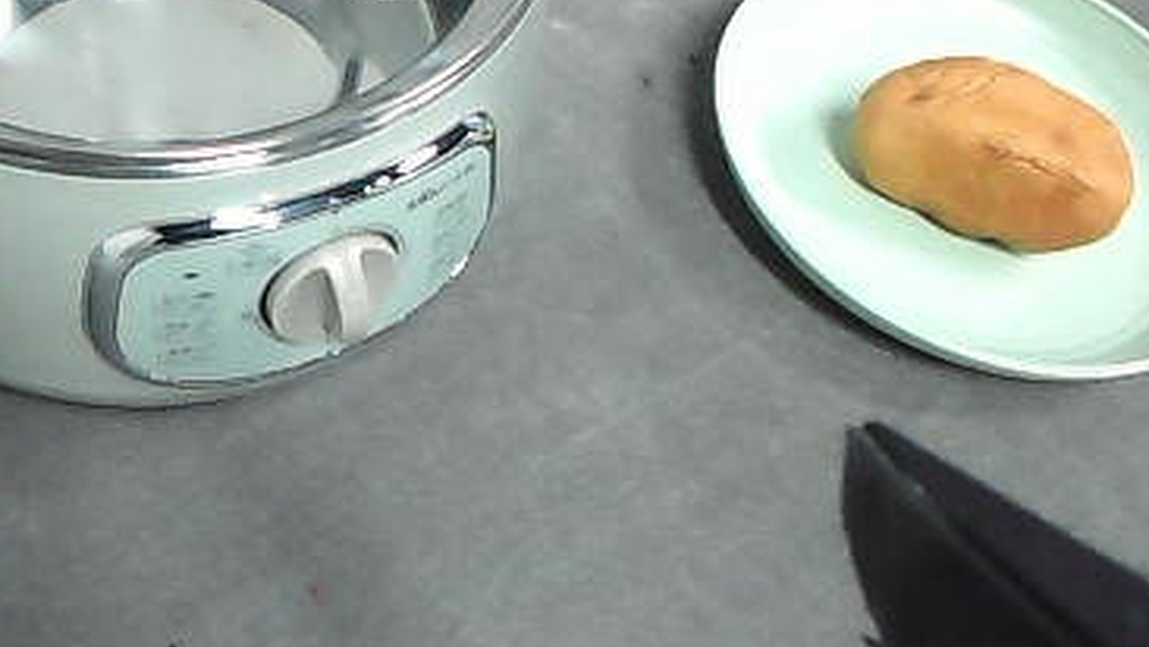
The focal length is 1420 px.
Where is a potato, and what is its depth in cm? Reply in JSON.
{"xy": [971, 142], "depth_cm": 49.7}
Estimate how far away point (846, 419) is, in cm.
47.8
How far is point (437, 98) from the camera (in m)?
0.371
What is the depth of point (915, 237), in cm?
52.6
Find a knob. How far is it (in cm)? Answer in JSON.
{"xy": [328, 299], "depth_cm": 37.9}
